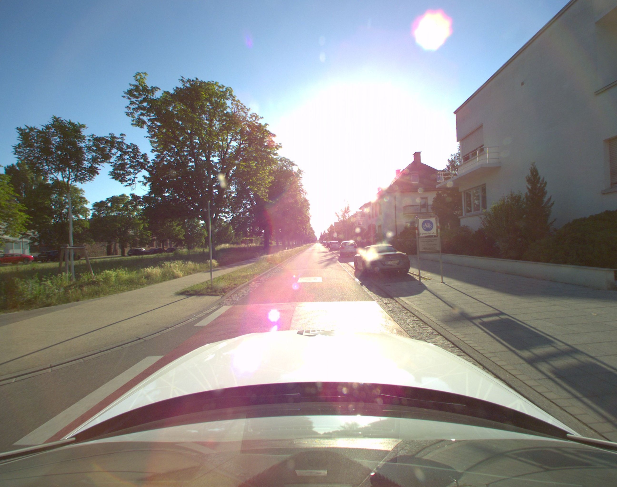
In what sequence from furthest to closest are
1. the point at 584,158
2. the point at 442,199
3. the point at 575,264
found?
1. the point at 442,199
2. the point at 584,158
3. the point at 575,264

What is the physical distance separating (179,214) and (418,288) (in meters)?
16.9

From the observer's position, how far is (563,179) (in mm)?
8839

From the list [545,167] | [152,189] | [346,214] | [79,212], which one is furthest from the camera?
[346,214]

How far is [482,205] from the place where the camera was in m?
13.5

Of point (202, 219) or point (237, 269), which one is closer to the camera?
point (237, 269)

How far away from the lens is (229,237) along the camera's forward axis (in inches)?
3106

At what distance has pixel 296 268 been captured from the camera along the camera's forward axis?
1372 cm

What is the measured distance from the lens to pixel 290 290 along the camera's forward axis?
7446 millimetres

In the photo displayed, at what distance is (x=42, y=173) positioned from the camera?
7.64 metres

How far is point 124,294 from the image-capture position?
7104 millimetres

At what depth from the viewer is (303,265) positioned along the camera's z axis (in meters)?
15.1

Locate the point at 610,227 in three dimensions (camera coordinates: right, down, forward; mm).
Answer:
(8026, -382, 6226)

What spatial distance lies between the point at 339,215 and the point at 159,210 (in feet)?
155

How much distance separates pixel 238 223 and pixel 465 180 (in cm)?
2826

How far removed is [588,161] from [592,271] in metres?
5.08

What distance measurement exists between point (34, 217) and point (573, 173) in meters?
47.2

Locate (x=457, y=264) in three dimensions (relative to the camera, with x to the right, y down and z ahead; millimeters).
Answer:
(6819, 1033, 10902)

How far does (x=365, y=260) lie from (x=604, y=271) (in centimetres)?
627

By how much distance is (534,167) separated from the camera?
8868 millimetres

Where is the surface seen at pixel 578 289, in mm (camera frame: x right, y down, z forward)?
(6206, 1080, 5385)

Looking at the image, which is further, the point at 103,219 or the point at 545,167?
the point at 103,219

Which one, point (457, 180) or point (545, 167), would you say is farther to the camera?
point (457, 180)
